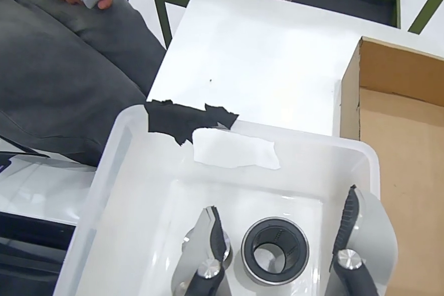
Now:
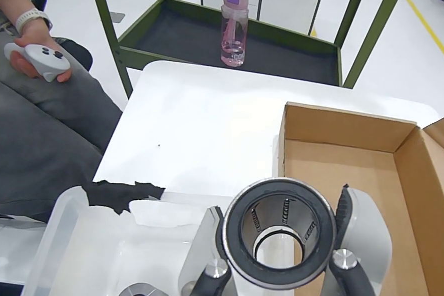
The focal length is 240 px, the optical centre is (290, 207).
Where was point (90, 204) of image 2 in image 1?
[149, 129]
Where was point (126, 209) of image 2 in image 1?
[189, 138]
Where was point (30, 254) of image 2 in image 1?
[69, 193]
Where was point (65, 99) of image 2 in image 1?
[106, 29]
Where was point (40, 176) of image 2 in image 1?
[80, 110]
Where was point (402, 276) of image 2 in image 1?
out of view
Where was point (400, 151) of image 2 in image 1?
out of view
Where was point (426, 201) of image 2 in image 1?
out of view
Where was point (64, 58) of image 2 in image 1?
out of view
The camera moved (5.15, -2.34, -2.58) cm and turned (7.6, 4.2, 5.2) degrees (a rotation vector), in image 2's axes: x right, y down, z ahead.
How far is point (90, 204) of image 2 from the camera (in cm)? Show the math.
Match in image 1: (149, 129)
Lens distortion: too large to triangulate
Depth ≈ 20.8 cm
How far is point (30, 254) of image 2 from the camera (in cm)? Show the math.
Match in image 1: (69, 193)
Lens distortion: too large to triangulate
Depth ≈ 44.5 cm
